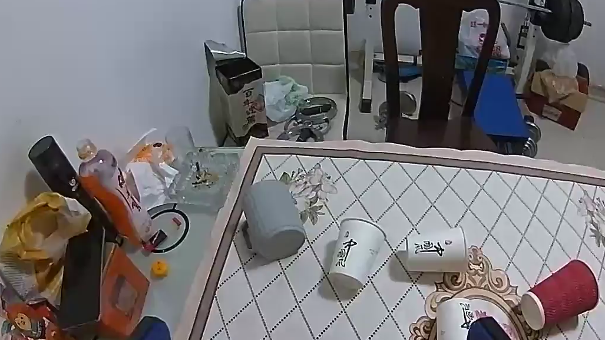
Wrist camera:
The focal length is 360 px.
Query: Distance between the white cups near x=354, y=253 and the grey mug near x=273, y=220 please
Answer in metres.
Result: around 0.129 m
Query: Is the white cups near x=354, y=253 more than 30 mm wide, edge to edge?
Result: yes
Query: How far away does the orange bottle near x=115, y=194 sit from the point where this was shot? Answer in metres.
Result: around 0.520 m
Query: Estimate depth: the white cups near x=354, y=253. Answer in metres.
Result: around 0.512 m
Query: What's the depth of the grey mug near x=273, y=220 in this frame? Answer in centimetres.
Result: around 53.6 cm
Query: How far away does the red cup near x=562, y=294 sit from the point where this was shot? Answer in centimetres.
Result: around 42.3 cm
